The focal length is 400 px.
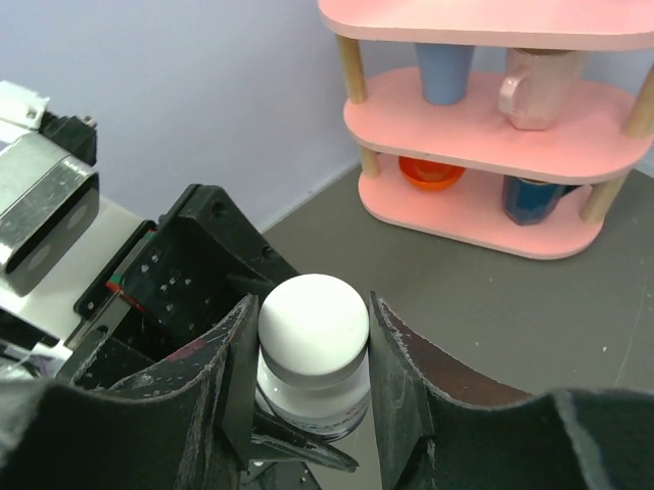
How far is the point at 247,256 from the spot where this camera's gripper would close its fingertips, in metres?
0.05

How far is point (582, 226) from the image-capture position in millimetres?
598

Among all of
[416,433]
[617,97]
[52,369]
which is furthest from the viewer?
[52,369]

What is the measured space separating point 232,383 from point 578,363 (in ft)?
1.89

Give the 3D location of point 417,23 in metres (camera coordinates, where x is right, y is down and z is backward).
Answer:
(0.090, -0.224, -0.396)

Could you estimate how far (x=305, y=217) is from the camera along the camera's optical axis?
765 mm

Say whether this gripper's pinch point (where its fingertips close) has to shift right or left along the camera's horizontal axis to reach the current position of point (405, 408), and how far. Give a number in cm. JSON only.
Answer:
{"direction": "right", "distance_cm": 1.8}

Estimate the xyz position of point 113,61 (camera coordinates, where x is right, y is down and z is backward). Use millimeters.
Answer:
(-266, -234, -495)

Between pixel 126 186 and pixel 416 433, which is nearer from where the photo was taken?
pixel 416 433

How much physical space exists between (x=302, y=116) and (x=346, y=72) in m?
0.17

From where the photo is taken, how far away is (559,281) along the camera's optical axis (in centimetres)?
58.9

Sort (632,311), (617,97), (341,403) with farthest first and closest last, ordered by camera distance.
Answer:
(632,311), (617,97), (341,403)

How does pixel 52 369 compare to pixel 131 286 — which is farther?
pixel 52 369

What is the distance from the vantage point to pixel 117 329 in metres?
0.16

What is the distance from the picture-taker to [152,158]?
0.60 m

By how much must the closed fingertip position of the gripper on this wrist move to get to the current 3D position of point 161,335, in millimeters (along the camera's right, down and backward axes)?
(-72, 20, -34)

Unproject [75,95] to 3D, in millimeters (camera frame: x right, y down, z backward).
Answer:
(-313, -190, -493)

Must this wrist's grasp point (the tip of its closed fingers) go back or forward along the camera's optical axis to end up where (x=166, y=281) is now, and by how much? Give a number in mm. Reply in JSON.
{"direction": "forward", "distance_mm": 25}

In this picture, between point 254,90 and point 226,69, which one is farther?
point 254,90

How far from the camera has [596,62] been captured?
24.42 inches

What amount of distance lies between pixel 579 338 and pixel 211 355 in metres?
0.59

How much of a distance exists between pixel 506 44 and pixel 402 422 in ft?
1.32

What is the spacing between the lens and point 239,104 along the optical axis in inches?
24.80

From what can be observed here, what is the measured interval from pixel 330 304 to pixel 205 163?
22.88 inches

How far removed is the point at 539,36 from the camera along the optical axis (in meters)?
0.35

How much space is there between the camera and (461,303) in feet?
1.98

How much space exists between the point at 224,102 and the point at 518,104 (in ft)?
1.36
